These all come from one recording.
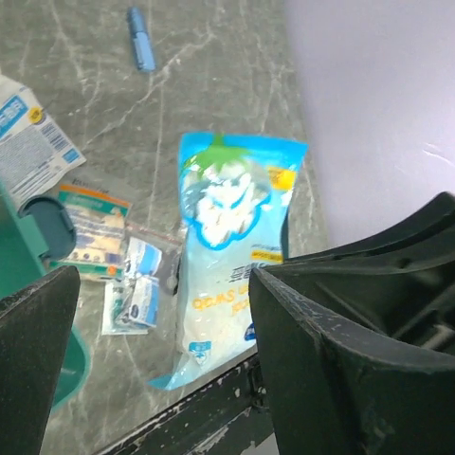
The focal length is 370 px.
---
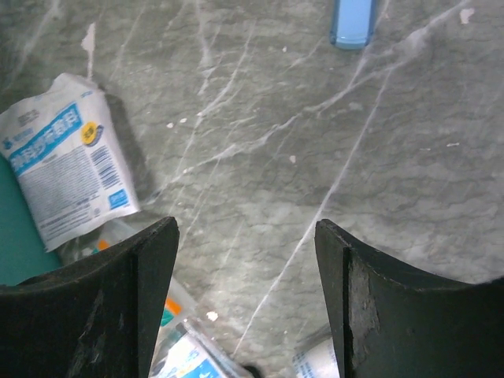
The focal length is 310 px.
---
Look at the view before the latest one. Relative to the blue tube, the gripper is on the right.
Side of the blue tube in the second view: right.
